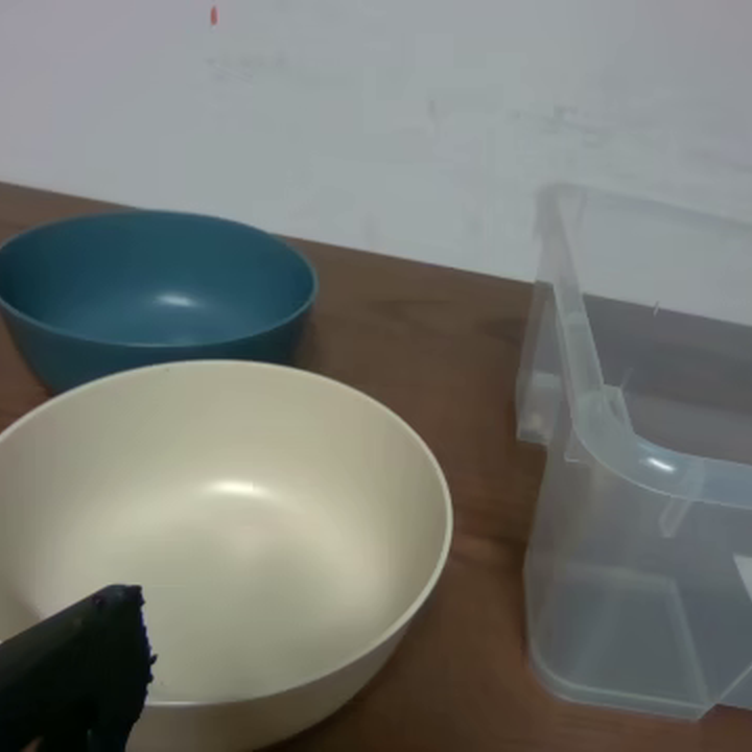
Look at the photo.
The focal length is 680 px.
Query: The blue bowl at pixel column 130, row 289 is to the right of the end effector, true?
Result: no
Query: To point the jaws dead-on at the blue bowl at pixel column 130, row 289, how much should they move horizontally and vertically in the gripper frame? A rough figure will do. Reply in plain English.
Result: Shift 8 inches left and 3 inches down.
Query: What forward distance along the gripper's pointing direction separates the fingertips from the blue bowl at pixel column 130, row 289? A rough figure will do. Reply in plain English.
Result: Estimated 13 inches.
